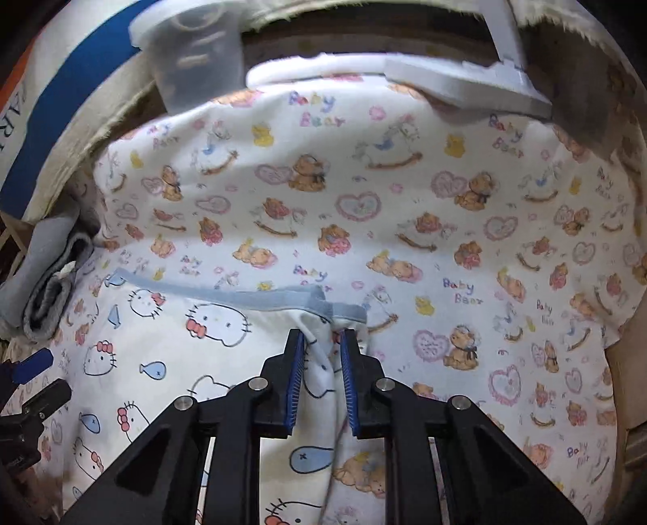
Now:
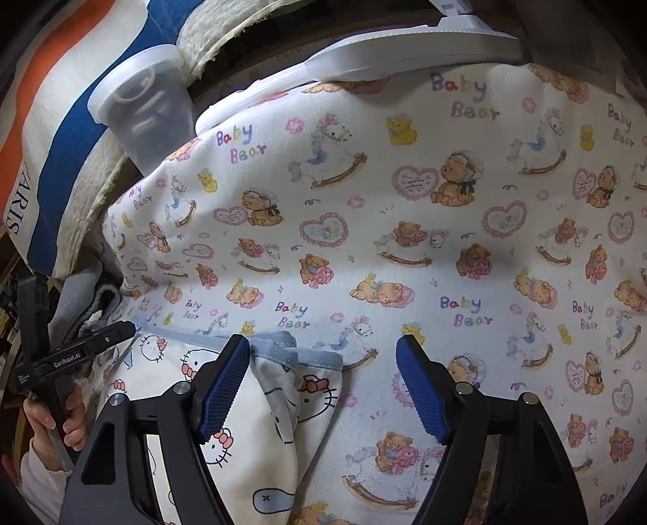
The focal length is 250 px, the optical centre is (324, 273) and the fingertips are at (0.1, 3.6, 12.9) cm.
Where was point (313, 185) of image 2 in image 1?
[369, 166]
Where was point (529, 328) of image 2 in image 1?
[508, 312]
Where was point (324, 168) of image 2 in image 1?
[384, 154]
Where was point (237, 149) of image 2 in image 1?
[312, 114]
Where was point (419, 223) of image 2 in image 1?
[438, 216]
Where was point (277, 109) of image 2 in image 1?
[364, 93]
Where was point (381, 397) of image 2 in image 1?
[404, 354]
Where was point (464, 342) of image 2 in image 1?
[463, 315]
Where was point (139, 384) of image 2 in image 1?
[132, 345]
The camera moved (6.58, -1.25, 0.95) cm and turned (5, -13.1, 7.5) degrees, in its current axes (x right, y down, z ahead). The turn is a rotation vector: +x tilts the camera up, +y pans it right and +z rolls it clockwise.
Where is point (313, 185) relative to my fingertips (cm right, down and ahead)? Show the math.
Match in image 1: (369, 166)
Lens distortion: small
Corrected for the turn = (369, 166) rotated by (-5, 13.1, -7.5) degrees = (415, 176)
Shift in x = 415 − 313 = 102 px
Pixels from centre = 415 − 324 = 91 px
Depth = (focal length × move right − pixels from centre × move ahead) / shift = (250 × 6.58 − 91 × 0.95) / 102 = (1645 − 86.45) / 102 = 1558.55 / 102 = 15.3 cm
Right of the camera ≈ -0.7 cm
Down from the camera ≈ -5.6 cm
From the fingertips = (right, down, depth) − fingertips = (-0.7, -5.6, 15.3) − (0.1, 3.6, 12.9) = (-0.8, -9.2, 2.4) cm
Between the fingers? no
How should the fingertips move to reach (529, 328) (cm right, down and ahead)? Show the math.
Match in image 1: (508, 312)
Lens distortion: too large to triangulate
Depth by eye ≈ 12.1 cm
Right of the camera ≈ 13.6 cm
Down from the camera ≈ 3.7 cm
From the fingertips = (right, down, depth) − fingertips = (13.6, 3.7, 12.1) − (0.1, 3.6, 12.9) = (13.5, 0.1, -0.8) cm
Between the fingers? no
